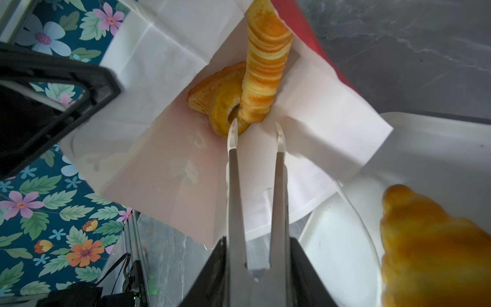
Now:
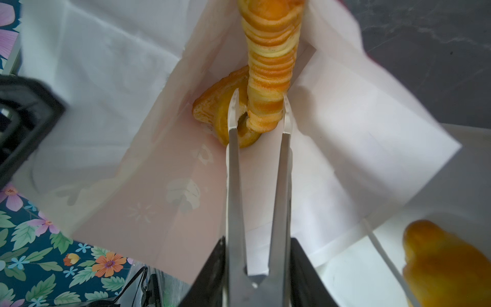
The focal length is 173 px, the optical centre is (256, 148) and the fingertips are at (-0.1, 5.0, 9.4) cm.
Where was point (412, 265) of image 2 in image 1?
[388, 215]
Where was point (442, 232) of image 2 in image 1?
[412, 192]
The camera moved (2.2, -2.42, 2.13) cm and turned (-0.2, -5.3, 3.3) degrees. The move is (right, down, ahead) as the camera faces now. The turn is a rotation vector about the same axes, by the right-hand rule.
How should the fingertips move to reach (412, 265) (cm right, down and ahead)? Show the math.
In image 1: (388, 215)
Lens distortion: small
Without the rotation = (388, 215) rotated by (0.2, 5.3, -3.3) degrees = (419, 211)
Shift in y = 211 - 265 = -54 px
Pixels from centre = 211 - 148 = 63 px
Depth = (focal length × move down - pixels from centre × move ahead) / shift = (173 × (-2.42) - 63 × 2.13) / (-54) = (-418.66 - 134.19) / (-54) = -552.85 / (-54) = 10.2 cm
Right of the camera ≈ 9.2 cm
Down from the camera ≈ 6.5 cm
From the fingertips = (right, down, depth) - fingertips = (9.2, 6.5, 10.2) - (-0.1, 5.0, 9.4) = (9.3, 1.5, 0.8) cm
Is that point where the fingertips would close? no
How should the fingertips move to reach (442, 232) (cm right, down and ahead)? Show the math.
In image 1: (412, 192)
Lens distortion: small
Without the rotation = (412, 192) rotated by (0.2, 5.3, -3.3) degrees = (446, 185)
Shift in y = 185 - 232 = -47 px
Pixels from centre = 185 - 148 = 37 px
Depth = (focal length × move down - pixels from centre × move ahead) / shift = (173 × (-2.42) - 37 × 2.13) / (-47) = (-418.66 - 78.81) / (-47) = -497.47 / (-47) = 10.6 cm
Right of the camera ≈ 11.5 cm
Down from the camera ≈ 4.9 cm
From the fingertips = (right, down, depth) - fingertips = (11.5, 4.9, 10.6) - (-0.1, 5.0, 9.4) = (11.6, -0.1, 1.2) cm
Is that point where the fingertips would close? no
